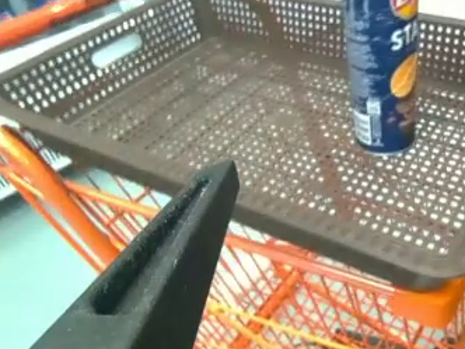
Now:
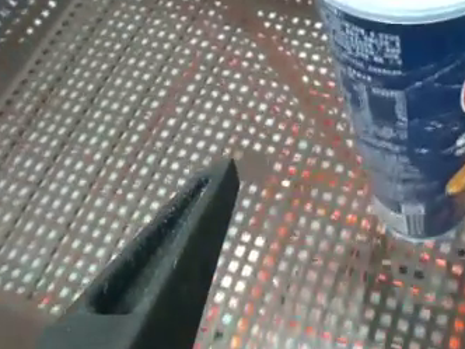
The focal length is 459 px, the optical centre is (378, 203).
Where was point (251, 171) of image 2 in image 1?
[282, 122]
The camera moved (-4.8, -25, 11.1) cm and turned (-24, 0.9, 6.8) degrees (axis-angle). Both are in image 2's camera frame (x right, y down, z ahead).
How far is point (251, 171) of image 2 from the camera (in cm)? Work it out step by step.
Match in image 1: (282, 122)
Lens distortion: small
With the camera's turn undone = (282, 122) rotated by (24, -0.9, -6.8) degrees = (233, -91)
Disparity in y = -91 - 171 = -262 px
Pixels from centre = -91 - 203 = -294 px
Depth = (focal length × move down - pixels from centre × move ahead) / disparity = (459 × (-25) - (-294) × 11.1) / (-262) = (-11475 - (-3263.4)) / (-262) = -8211.6 / (-262) = 31.3 cm
